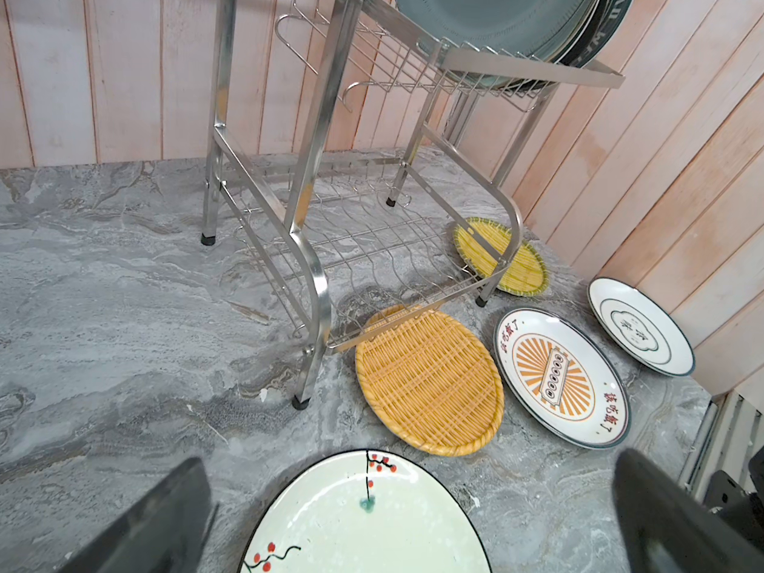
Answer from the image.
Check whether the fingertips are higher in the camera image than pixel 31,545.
yes
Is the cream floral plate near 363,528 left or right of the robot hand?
left
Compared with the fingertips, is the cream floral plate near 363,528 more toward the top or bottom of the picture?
bottom
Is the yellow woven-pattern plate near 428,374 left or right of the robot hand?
right
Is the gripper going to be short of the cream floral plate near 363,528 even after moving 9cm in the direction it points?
yes
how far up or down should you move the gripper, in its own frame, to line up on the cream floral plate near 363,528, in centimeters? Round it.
down 26
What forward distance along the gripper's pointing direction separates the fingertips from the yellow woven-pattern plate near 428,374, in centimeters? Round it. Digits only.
30
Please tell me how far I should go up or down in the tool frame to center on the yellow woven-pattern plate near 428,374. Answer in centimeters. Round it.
down 25
